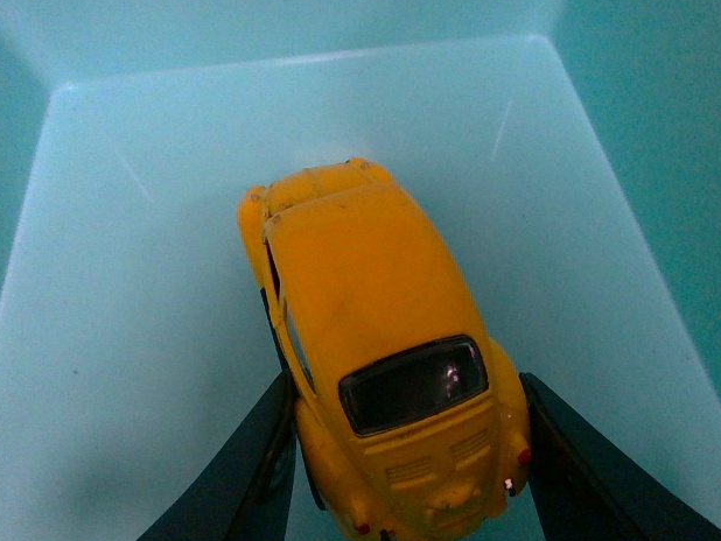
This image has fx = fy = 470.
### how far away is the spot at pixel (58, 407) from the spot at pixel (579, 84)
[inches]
8.6 in

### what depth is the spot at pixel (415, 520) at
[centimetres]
7.6 cm

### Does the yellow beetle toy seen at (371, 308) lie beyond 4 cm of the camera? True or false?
True

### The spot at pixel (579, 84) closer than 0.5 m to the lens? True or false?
True

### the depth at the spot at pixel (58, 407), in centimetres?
13.5 cm

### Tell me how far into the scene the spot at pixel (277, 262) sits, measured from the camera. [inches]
3.4 in

